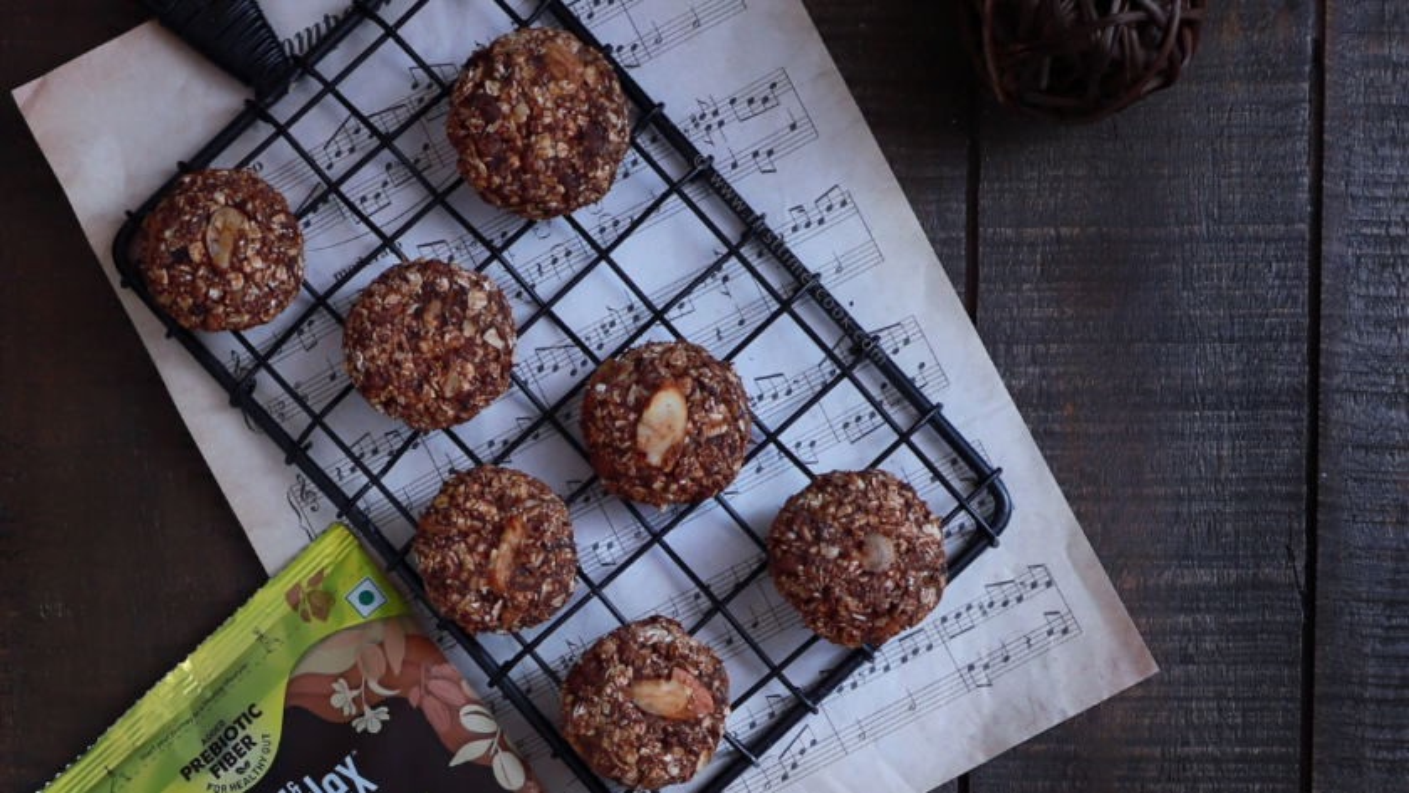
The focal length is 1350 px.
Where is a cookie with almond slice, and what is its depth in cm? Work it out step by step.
Location: (539, 123)
Edge pixels: (512, 32), (564, 213)
Span in the image = √((564 − 512)² + (213 − 32)²) = 188 px
Physical span ≈ 4.7 cm
Depth = focal length × physical span / span in the image = 1350 × 4.7 / 188 = 33.8 cm
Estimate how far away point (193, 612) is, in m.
0.372
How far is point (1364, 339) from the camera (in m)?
0.370
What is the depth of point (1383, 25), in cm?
36.6
